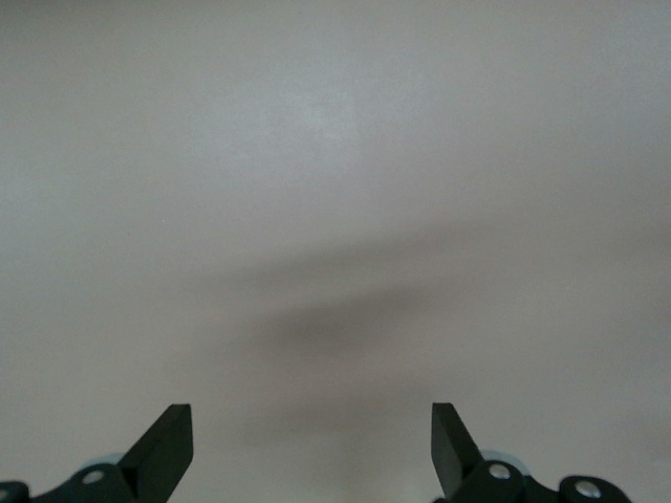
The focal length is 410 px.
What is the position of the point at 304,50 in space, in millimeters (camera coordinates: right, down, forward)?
(-41, -247, 485)

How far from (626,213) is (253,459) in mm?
624

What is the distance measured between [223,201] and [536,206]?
0.406m

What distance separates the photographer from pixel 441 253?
54.0 centimetres

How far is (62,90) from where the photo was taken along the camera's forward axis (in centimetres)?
48.7

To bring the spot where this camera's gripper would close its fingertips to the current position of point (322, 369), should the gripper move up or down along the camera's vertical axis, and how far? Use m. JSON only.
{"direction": "down", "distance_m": 0.097}

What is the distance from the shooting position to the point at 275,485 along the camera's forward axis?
1.984 feet

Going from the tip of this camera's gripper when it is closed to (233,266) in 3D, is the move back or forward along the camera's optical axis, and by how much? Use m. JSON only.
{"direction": "forward", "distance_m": 0.373}

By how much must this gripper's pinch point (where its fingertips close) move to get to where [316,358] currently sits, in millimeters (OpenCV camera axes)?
(-21, 81, 401)

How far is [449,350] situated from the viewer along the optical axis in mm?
568

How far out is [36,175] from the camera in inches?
19.95

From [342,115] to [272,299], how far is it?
254mm

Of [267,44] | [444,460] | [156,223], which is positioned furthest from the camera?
[156,223]

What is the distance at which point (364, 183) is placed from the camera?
519 mm

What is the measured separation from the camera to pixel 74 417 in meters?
0.575

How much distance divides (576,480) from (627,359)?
607mm

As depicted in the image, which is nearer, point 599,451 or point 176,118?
point 176,118

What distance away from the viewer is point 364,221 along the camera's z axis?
52.9cm

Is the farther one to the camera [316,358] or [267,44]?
[316,358]

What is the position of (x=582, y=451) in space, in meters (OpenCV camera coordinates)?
(0.367, 0.294, 0.606)

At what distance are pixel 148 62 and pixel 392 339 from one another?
0.468 m

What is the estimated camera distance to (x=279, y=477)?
23.71 inches

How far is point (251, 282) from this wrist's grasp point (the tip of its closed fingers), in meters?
0.393

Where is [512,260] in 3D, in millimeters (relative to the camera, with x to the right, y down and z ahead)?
(233, 6, 544)

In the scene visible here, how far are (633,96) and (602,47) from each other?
74 millimetres

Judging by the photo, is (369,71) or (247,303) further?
(247,303)

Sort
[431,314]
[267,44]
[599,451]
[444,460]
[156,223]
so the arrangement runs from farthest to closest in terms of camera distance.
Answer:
1. [599,451]
2. [431,314]
3. [156,223]
4. [267,44]
5. [444,460]
